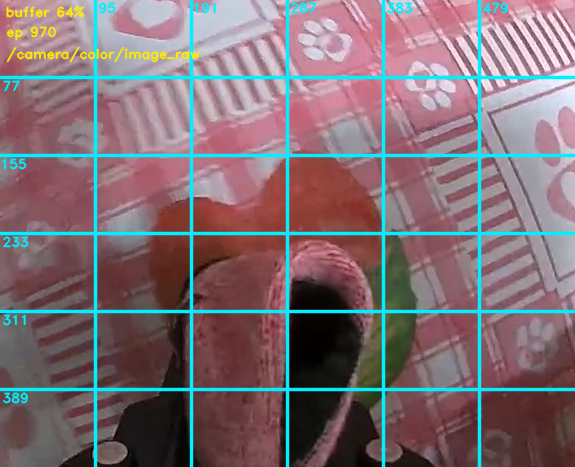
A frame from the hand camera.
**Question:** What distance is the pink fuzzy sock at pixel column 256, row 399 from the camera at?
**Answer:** I'd say 7.5 cm.

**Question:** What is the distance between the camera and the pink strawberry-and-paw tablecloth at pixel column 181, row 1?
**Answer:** Around 15.8 cm.

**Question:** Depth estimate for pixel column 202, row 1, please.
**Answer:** The depth is 15.7 cm.

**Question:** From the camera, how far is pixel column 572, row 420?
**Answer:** It's roughly 13.8 cm from the lens.

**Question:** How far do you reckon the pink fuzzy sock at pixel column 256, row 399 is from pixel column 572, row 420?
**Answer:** It's about 13.6 cm.

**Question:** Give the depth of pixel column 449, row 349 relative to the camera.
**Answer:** Roughly 14.2 cm from the viewpoint.

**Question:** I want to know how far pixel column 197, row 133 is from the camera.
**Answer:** Maybe 15.0 cm.

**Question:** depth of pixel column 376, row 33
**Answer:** Roughly 15.5 cm.

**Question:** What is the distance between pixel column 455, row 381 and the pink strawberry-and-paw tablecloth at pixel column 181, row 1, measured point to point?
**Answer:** Around 16.8 cm, point to point.

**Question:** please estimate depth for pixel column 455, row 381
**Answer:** Looks like 14.0 cm.

